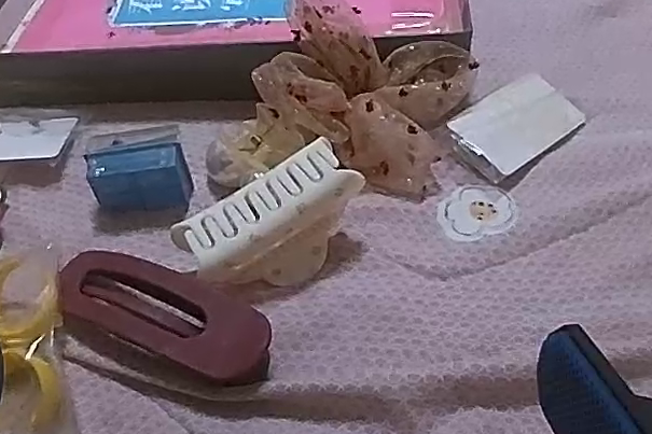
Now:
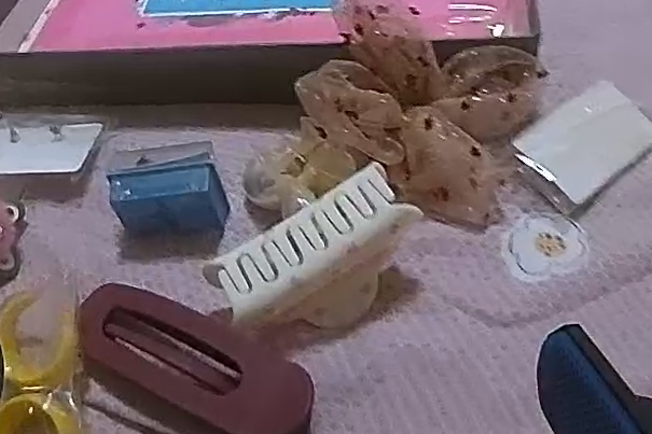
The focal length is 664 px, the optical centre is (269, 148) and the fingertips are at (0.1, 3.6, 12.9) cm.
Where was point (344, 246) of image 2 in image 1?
[296, 205]
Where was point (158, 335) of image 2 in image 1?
[131, 292]
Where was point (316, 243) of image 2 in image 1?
[271, 205]
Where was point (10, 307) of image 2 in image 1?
out of view
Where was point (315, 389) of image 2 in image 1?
[273, 334]
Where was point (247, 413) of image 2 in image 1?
[211, 352]
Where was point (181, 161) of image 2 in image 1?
[151, 141]
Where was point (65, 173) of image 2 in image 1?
[44, 159]
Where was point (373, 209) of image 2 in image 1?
[320, 174]
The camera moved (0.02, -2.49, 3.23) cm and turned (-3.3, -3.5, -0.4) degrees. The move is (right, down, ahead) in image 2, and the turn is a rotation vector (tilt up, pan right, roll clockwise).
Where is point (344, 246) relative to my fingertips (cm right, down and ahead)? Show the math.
Match in image 1: (296, 205)
Lens distortion: small
Without the rotation = (296, 205) rotated by (3.3, 3.5, 0.4) degrees = (336, 167)
Shift in y = 167 - 246 = -79 px
Pixels from centre = 167 - 148 = 19 px
Depth = (focal length * move down - pixels from centre * move ahead) / shift = (664 * (-2.49) - 19 * 3.23) / (-79) = (-1653.36 - 61.37) / (-79) = -1714.73 / (-79) = 21.7 cm
Right of the camera = (x - centre x) * depth / focal length = (344 - 269) * 21.7 / 664 = 2.5 cm
Down from the camera = (y - centre y) * depth / focal length = (246 - 148) * 21.7 / 664 = 3.2 cm
From the fingertips = (right, down, depth) - fingertips = (2.5, 3.2, 21.7) - (0.1, 3.6, 12.9) = (2.4, -0.4, 8.8) cm
Would closing now pinch that exact spot? no
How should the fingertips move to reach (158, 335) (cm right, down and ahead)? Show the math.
Match in image 1: (131, 292)
Lens distortion: small
Without the rotation = (131, 292) rotated by (3.3, 3.5, 0.4) degrees = (173, 250)
Shift in y = 250 - 335 = -85 px
Pixels from centre = 250 - 148 = 102 px
Depth = (focal length * move down - pixels from centre * move ahead) / shift = (664 * (-2.49) - 102 * 3.23) / (-85) = (-1653.36 - 329.46) / (-85) = -1982.82 / (-85) = 23.3 cm
Right of the camera ~ -4.0 cm
Down from the camera ~ 6.8 cm
From the fingertips = (right, down, depth) - fingertips = (-4.0, 6.8, 23.3) - (0.1, 3.6, 12.9) = (-4.1, 3.2, 10.4) cm
Would closing now pinch that exact spot? no
